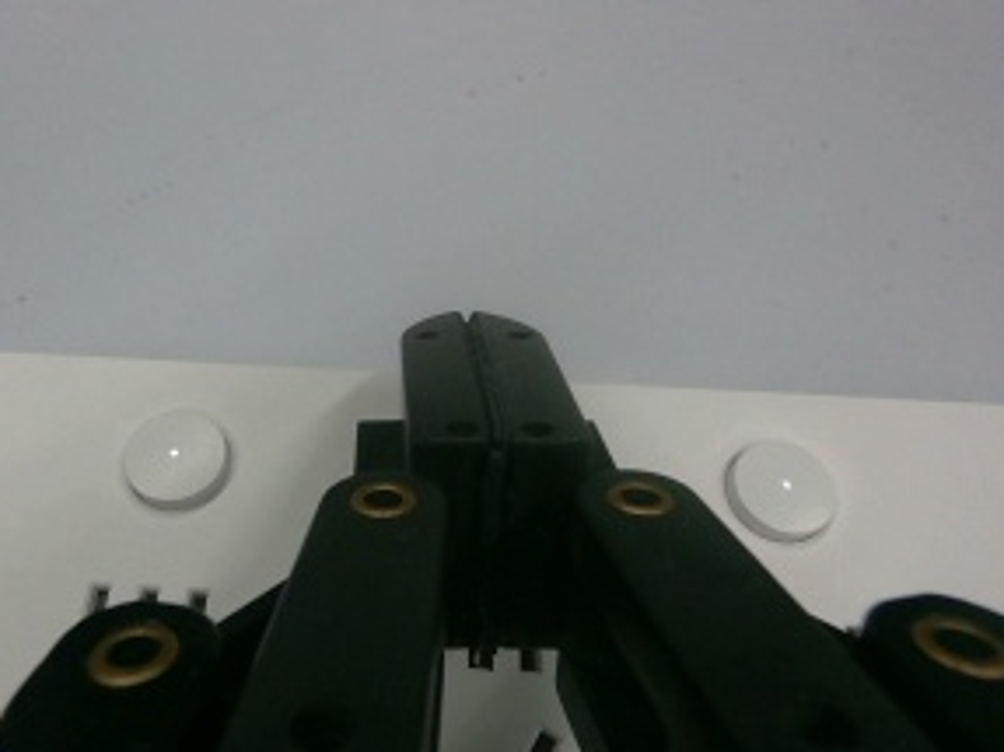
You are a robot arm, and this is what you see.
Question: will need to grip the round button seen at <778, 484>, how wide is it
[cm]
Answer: Somewhere near 1.6 centimeters.

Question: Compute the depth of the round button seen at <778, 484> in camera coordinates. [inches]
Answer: Approximately 4.3 inches.

